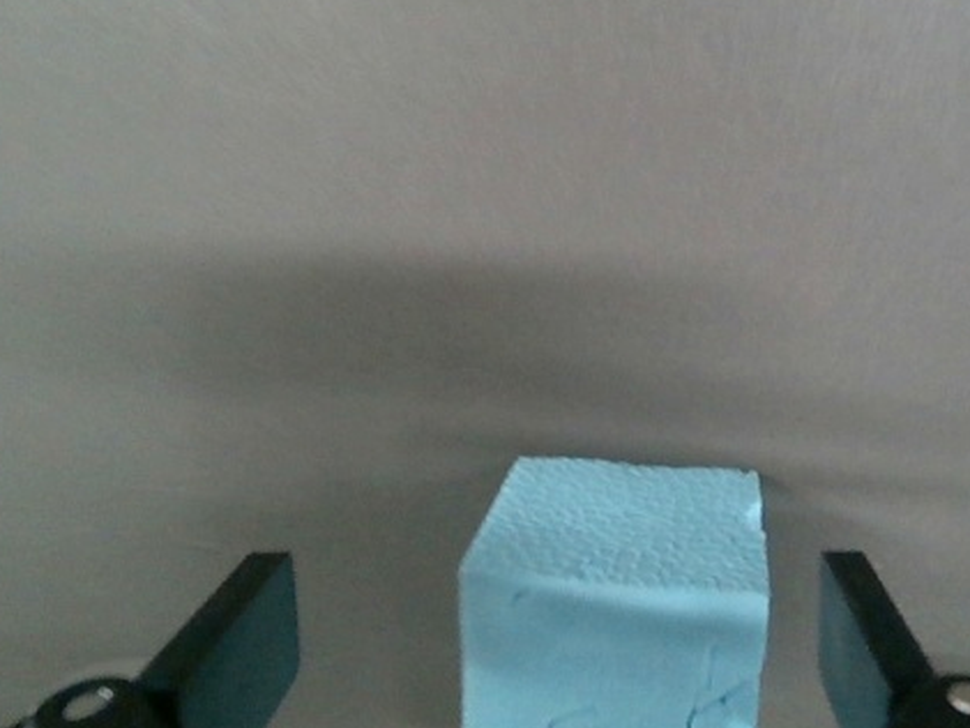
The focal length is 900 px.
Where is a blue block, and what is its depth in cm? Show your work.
Position in the image: (616, 593)
Edge pixels: (461, 637), (763, 640)
Size in pixels = sqrt((763 - 461)^2 + (640 - 637)^2) = 302 px
True size ≈ 5.2 cm
Depth = focal length * true size / size in pixels = 900 * 5.2 / 302 = 15.5 cm
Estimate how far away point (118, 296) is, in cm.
22.8
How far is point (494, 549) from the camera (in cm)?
16.6
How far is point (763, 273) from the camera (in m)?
0.211
